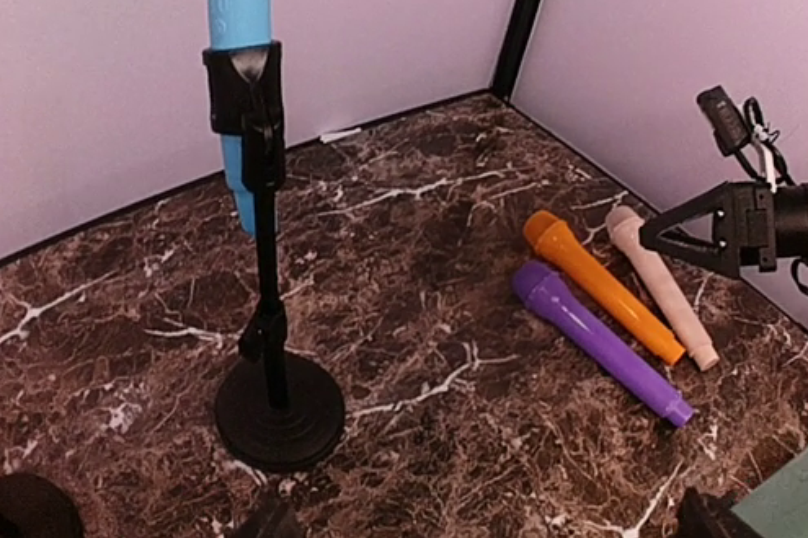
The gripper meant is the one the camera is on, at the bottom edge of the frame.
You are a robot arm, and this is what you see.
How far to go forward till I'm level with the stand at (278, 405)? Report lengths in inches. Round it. ~10 inches
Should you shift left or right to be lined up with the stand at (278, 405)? left
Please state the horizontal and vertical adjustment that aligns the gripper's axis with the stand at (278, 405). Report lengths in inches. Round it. 6 inches left, then 8 inches down
